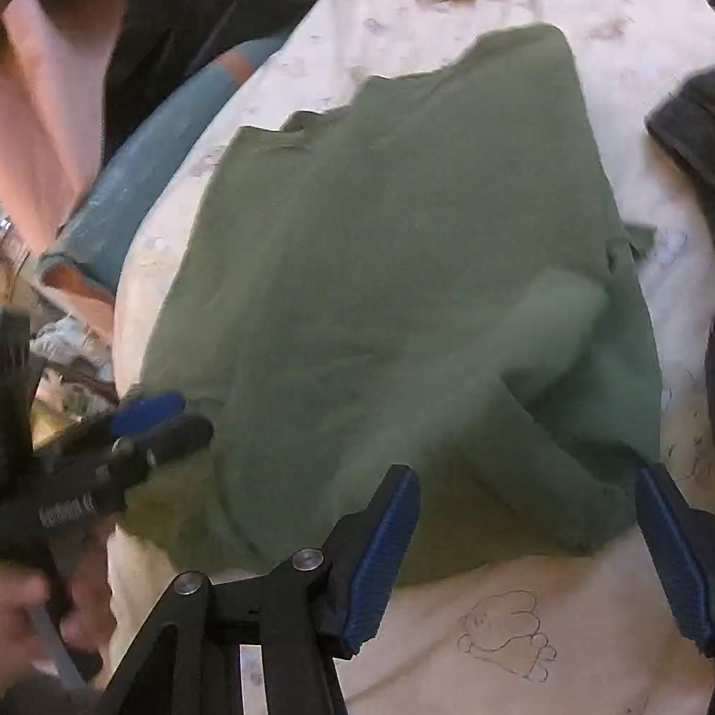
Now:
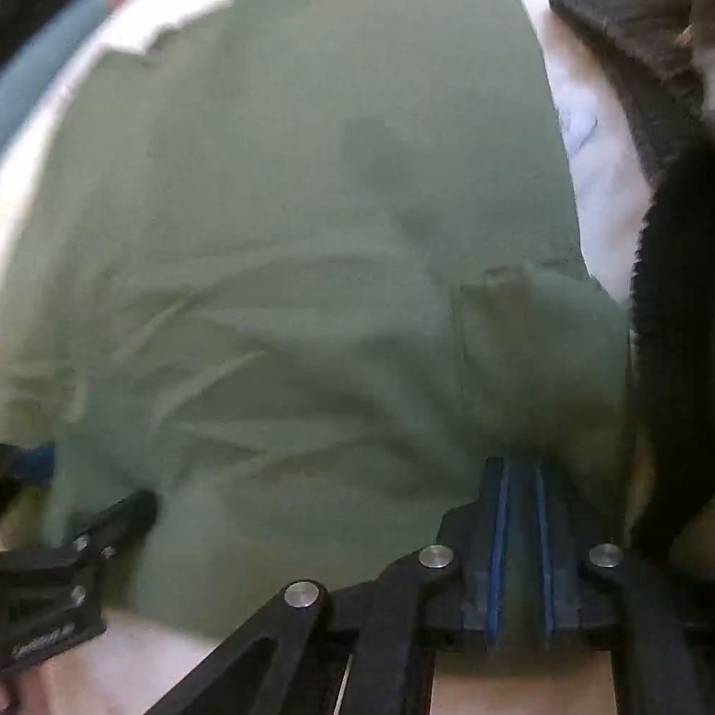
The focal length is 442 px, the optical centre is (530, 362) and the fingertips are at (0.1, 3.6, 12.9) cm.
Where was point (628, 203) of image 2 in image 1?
[704, 306]
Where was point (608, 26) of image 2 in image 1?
[692, 156]
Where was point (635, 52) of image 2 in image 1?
[711, 180]
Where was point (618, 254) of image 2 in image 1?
[695, 344]
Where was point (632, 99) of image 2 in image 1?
out of view
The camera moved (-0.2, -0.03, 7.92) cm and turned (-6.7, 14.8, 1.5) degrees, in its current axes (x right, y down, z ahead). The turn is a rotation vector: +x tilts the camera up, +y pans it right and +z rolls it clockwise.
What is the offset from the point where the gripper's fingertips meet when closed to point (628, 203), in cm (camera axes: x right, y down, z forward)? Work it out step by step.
Match in image 1: (704, 306)
Lens distortion: too large to triangulate
Estimated depth ≈ 14.7 cm
Right of the camera ≈ 3.5 cm
Down from the camera ≈ -5.6 cm
From the fingertips = (right, down, depth) − fingertips = (3.5, -5.6, 14.7) − (0.1, 3.6, 12.9) = (3.4, -9.2, 1.8) cm
If I closed now, would that point be between the fingertips? no
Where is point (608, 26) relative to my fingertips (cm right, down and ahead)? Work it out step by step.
Match in image 1: (692, 156)
Lens distortion: too large to triangulate
Estimated depth ≈ 16.1 cm
Right of the camera ≈ 3.7 cm
Down from the camera ≈ -15.8 cm
From the fingertips = (right, down, depth) − fingertips = (3.7, -15.8, 16.1) − (0.1, 3.6, 12.9) = (3.6, -19.4, 3.2) cm
If I closed now, would that point be between the fingertips? no
